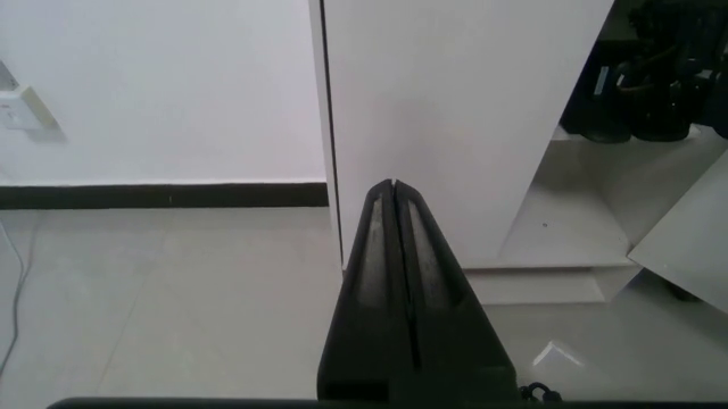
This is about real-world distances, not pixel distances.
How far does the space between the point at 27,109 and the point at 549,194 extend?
28.71 inches

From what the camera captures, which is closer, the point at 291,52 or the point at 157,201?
the point at 291,52

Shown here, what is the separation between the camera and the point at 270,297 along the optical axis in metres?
0.549

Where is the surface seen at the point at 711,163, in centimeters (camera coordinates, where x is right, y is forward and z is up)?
(34.0, 35.2, 4.4)

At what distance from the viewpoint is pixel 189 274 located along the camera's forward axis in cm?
57.1

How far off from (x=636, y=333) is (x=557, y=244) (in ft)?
0.649

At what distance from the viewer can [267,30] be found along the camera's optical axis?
0.446 meters

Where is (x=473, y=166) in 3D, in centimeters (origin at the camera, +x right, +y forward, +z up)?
(10.2, 33.6, 3.9)

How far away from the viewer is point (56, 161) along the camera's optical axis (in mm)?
581

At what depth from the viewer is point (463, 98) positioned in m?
0.284

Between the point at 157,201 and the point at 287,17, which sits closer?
the point at 287,17

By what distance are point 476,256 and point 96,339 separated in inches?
20.88

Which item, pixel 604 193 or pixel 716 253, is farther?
pixel 604 193

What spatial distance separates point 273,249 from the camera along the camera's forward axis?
59.7cm

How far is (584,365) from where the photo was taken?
495 mm

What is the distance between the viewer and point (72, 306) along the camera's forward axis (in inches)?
21.40

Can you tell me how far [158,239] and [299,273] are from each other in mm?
248

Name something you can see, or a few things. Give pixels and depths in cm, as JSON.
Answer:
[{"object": "floor", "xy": [171, 297], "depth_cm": 54.9}]
